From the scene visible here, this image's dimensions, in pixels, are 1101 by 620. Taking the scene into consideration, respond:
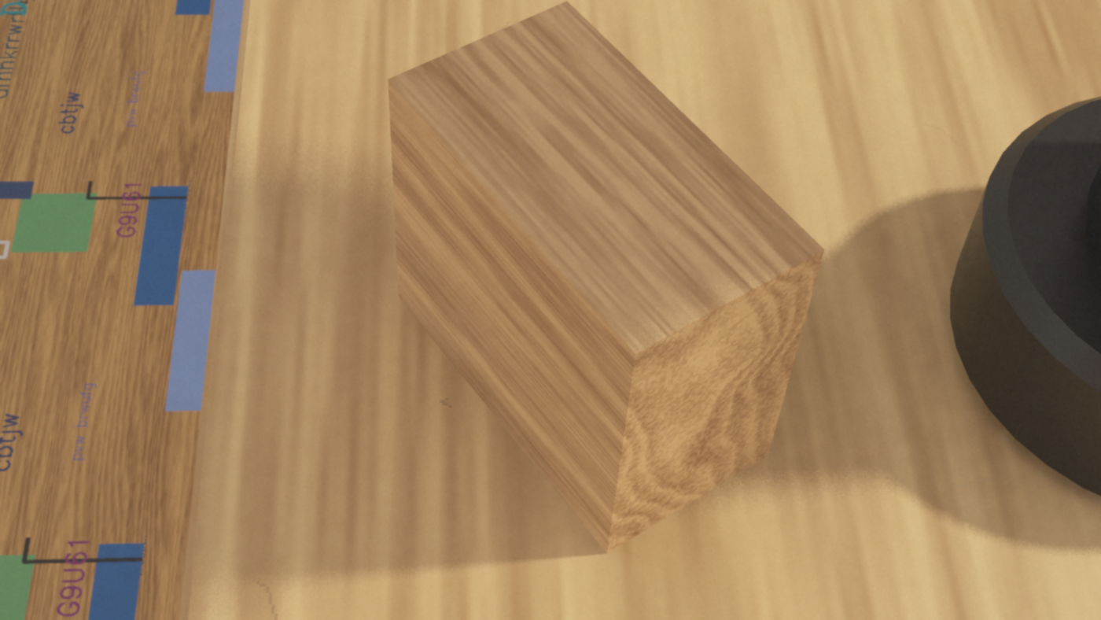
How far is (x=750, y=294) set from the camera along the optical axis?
0.262m

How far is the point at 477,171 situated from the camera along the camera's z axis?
27.5cm

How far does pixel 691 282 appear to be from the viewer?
262 millimetres

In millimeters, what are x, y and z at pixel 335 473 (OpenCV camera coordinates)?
(-42, 32, 310)

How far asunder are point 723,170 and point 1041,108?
138 mm

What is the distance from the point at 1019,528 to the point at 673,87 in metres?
0.135

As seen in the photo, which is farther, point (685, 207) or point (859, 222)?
point (859, 222)

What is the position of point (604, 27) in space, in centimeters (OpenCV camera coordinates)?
(1.3, -7.0, 39.3)

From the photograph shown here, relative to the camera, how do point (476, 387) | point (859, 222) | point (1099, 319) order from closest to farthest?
point (1099, 319), point (476, 387), point (859, 222)

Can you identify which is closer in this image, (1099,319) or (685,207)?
(685,207)

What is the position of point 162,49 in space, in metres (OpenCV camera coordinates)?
(-0.307, -0.206, 1.262)

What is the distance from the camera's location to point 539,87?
0.947 feet

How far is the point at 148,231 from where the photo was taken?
3.753 ft

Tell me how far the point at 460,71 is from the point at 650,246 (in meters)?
0.053

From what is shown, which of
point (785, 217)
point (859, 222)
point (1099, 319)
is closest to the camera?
point (785, 217)

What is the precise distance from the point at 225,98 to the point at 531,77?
980 millimetres

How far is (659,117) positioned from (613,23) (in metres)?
0.115

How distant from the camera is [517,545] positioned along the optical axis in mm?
301

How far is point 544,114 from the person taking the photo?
28.4 centimetres

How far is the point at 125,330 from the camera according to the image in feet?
3.569

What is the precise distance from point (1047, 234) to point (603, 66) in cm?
9.3

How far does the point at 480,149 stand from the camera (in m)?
0.278
